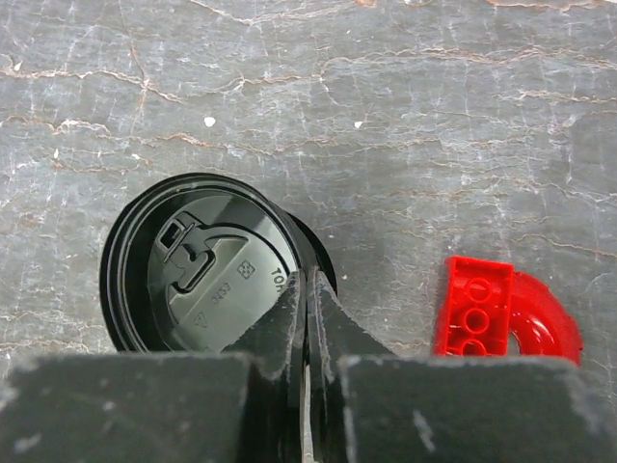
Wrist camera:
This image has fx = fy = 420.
### the surface at x=231, y=244 further than 39 cm from cam
Write 1 for yes and 0 for no.
0

### At what distance from the camera does the surface at x=228, y=73 appear?
28.3 cm

### Need depth of the surface at x=581, y=149 from the camera.
24.5 cm

### Would the surface at x=580, y=22 be farther from the viewpoint than the surface at x=230, y=207? Write 1 for yes and 0 for no.
1

### Camera distance of the surface at x=15, y=191?
28.8 cm

### Estimate how far the surface at x=231, y=244 lies from the surface at x=230, y=207 in the physical scene.
1.6 cm

### What depth does the camera see the surface at x=46, y=122 at?
29.4 cm

